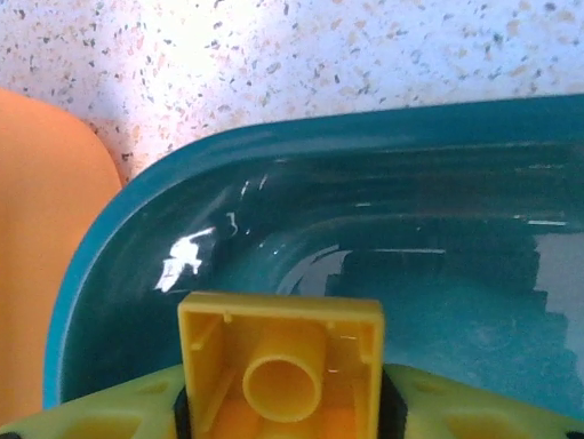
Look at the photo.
Operator: what's the real distance the held yellow brick at (x=280, y=369) to the surface at (x=5, y=32)
(in cm) Leave out the unit.
Robot: 18.9
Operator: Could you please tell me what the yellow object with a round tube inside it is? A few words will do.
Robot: A yellow toy brick
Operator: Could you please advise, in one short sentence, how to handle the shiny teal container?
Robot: Grip it by the rim and keep it level so nothing inside slides out.
Operator: Going by depth from the camera, is the surface at (x=5, y=32) the nearer one relative to the held yellow brick at (x=280, y=369)? Return a boolean.
Robot: False
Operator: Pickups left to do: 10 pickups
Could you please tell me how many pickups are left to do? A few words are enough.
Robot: 10 pickups
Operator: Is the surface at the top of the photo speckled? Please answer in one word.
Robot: Yes
